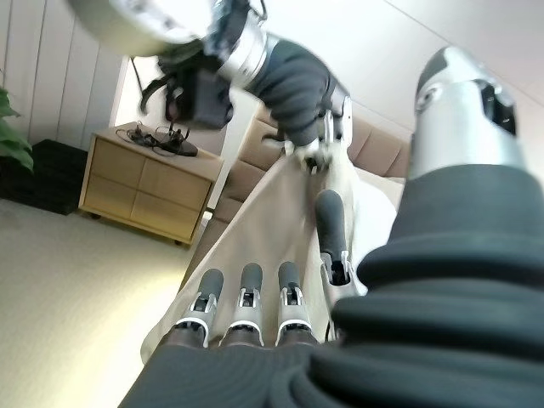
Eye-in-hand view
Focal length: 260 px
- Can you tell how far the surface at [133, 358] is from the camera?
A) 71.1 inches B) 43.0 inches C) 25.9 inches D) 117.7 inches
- C) 25.9 inches
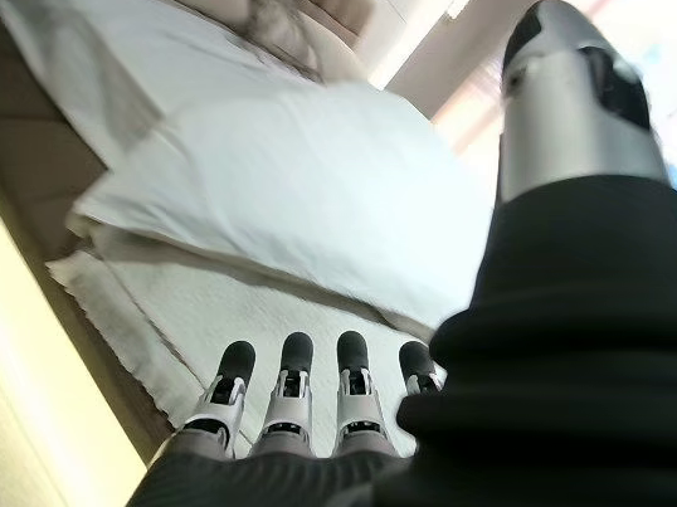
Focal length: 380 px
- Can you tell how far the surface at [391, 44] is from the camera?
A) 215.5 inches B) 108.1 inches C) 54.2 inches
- B) 108.1 inches
